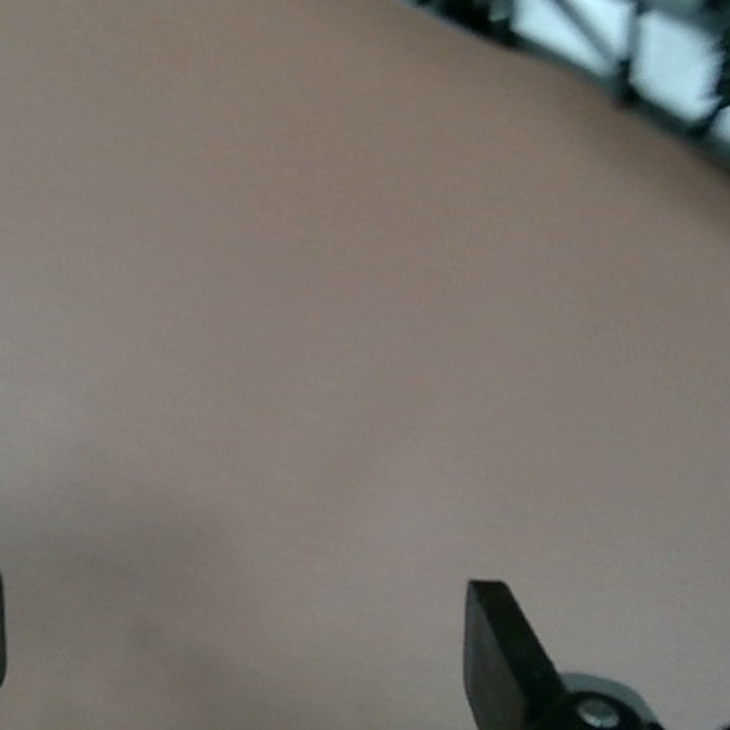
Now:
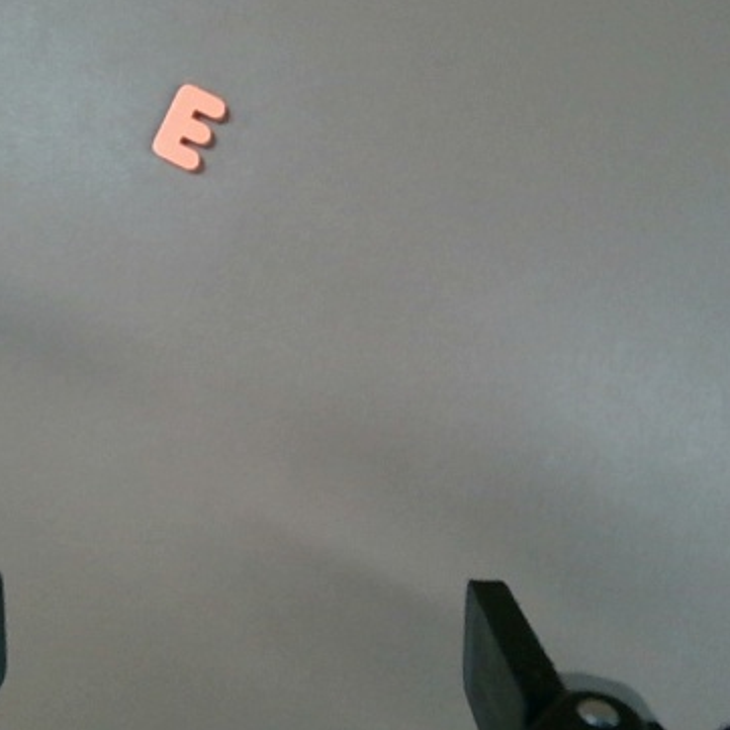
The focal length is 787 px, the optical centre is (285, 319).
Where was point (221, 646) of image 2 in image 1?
out of view
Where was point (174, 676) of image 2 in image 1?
out of view
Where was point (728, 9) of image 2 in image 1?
[264, 292]
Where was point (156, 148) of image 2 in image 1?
out of view
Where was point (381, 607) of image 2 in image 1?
out of view
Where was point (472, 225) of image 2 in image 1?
out of view
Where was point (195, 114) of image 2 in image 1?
out of view
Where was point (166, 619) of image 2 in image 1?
out of view
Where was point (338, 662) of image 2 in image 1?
out of view
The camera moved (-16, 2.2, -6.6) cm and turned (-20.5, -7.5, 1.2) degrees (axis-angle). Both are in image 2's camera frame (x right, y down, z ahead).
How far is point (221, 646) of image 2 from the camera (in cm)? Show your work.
Match in image 1: out of view, so can't triangulate
Depth ≈ 34.0 cm
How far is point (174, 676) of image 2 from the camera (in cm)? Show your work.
Match in image 1: out of view, so can't triangulate
Depth ≈ 34.0 cm
